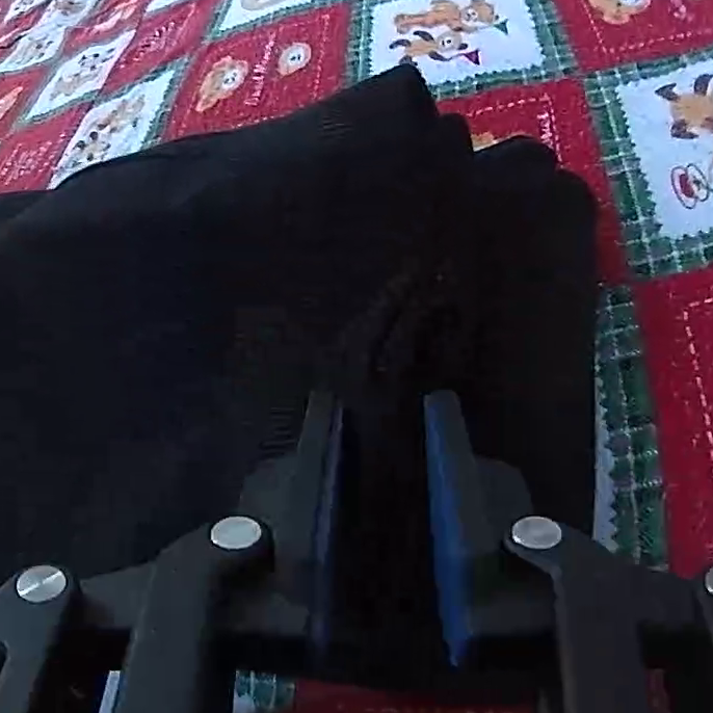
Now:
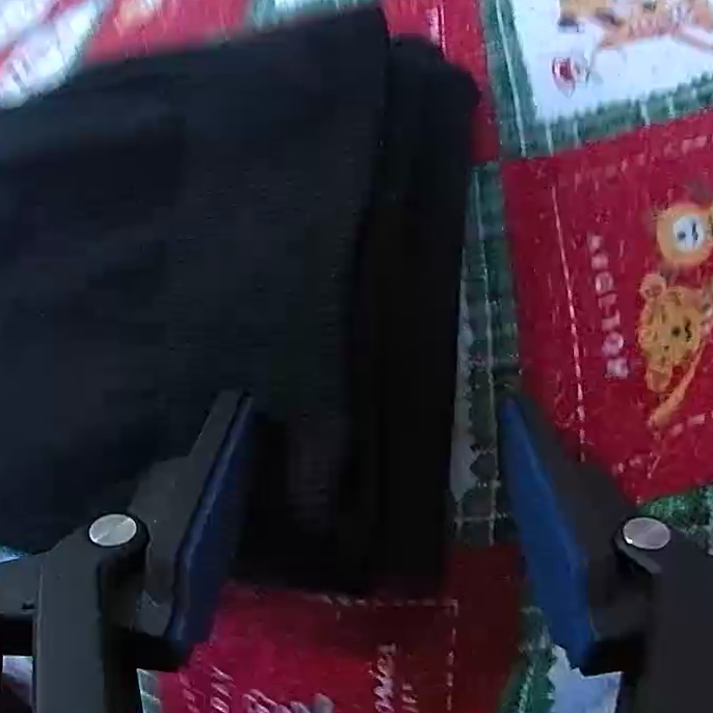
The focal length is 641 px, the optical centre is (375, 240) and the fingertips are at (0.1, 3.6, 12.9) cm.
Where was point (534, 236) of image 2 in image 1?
[670, 360]
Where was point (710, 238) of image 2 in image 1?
out of view
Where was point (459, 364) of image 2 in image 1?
[599, 481]
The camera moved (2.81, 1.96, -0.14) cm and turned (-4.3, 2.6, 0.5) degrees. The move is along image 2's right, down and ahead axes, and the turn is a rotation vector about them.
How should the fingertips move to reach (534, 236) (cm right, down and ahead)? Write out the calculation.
Match in image 1: (670, 360)
Lens distortion: too large to triangulate
Estimated depth: about 14.8 cm
Right of the camera = (x - centre x) * depth / focal length = (534 - 375) * 14.8 / 641 = 3.7 cm
Down from the camera = (y - centre y) * depth / focal length = (236 - 240) * 14.8 / 641 = -0.1 cm
From the fingertips = (right, down, depth) - fingertips = (3.7, -0.1, 14.8) - (0.1, 3.6, 12.9) = (3.6, -3.7, 1.9) cm
Would the fingertips close on that exact spot? no
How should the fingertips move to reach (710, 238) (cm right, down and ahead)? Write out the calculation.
Match in image 1: out of view, so can't triangulate
Estimated depth: about 12.4 cm
Right of the camera: about 7.2 cm
Down from the camera: about 0.0 cm
From the fingertips = (right, down, depth) - fingertips = (7.2, 0.0, 12.4) - (0.1, 3.6, 12.9) = (7.1, -3.6, -0.5) cm
Would the fingertips close on that exact spot? no
